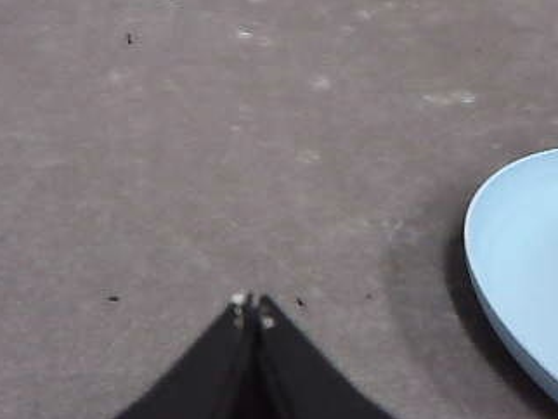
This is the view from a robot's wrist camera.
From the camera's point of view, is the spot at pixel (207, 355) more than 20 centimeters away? No
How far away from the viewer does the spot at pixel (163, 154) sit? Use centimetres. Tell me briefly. Its depth is about 39.5 centimeters.
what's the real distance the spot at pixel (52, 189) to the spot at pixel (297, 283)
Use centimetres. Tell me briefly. Straight line: 12.5 centimeters.
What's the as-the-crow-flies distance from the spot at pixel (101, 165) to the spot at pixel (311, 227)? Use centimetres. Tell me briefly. roughly 10.9 centimeters
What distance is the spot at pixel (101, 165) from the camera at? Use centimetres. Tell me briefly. It's 38.3 centimeters away.
